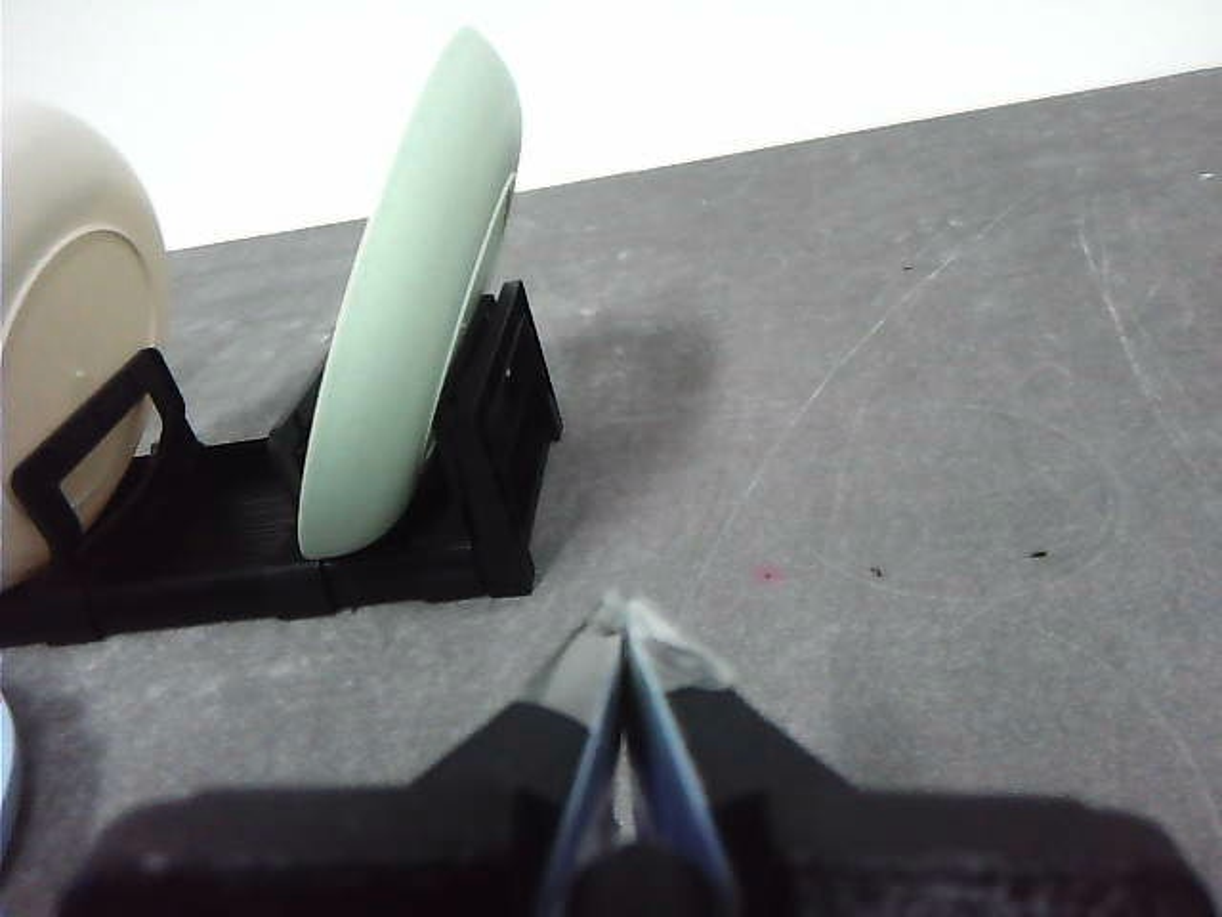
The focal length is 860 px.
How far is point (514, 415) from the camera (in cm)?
33.9
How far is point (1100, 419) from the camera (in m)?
0.342
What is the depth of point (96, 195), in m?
0.329
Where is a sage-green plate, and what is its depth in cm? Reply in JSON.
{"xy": [411, 287], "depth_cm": 23.5}
